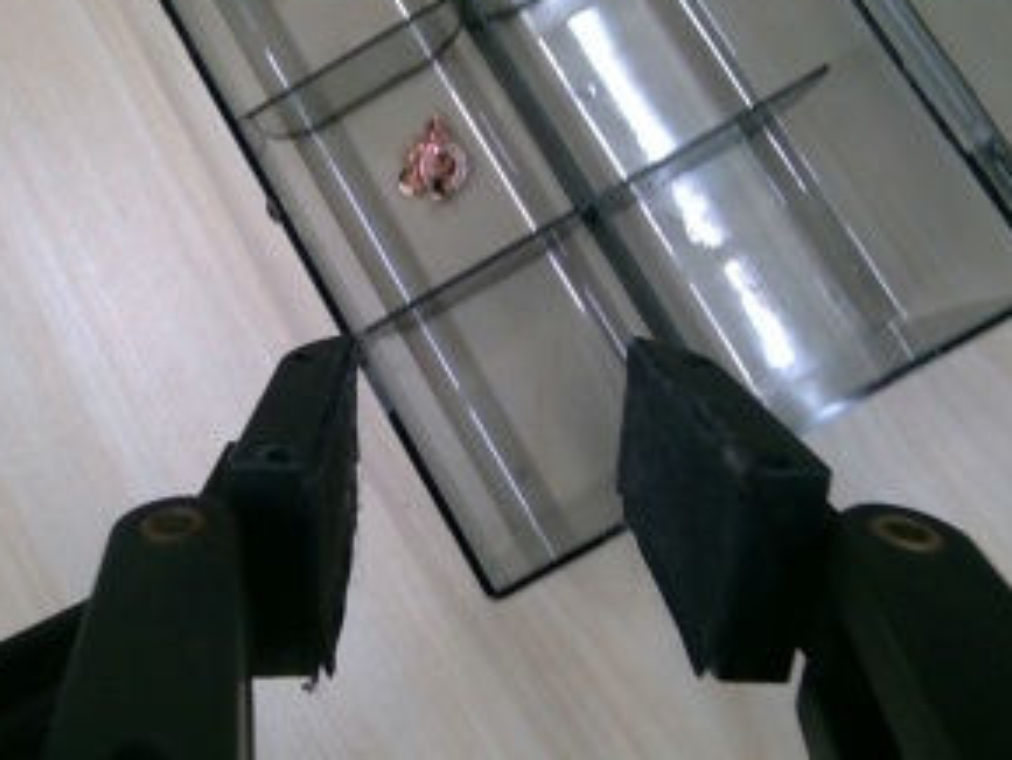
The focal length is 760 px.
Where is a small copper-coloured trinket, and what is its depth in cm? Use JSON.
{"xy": [435, 173], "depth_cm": 20.0}
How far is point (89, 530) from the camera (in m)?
0.203
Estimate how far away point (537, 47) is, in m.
0.200
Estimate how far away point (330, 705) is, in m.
0.194
